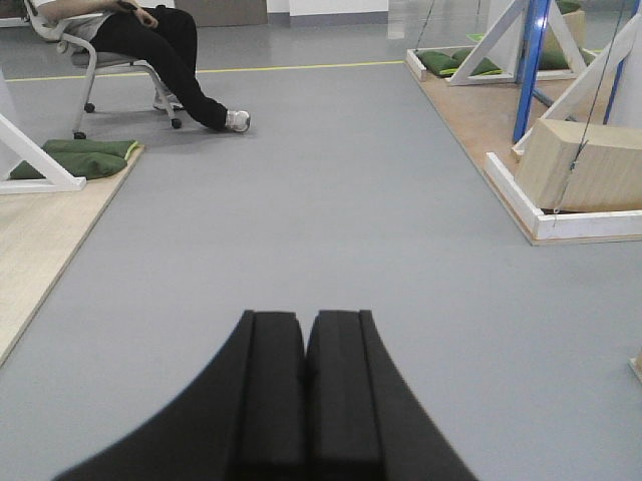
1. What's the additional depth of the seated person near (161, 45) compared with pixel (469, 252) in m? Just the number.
0.77
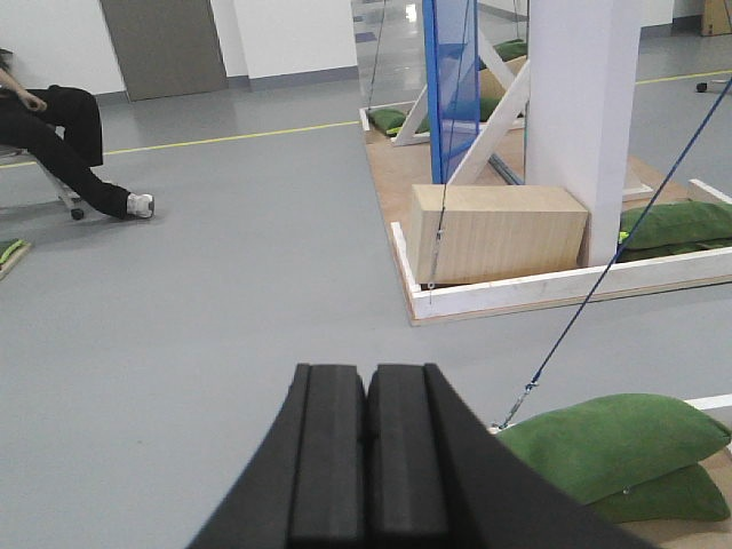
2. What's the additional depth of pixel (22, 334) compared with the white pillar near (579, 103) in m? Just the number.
0.27
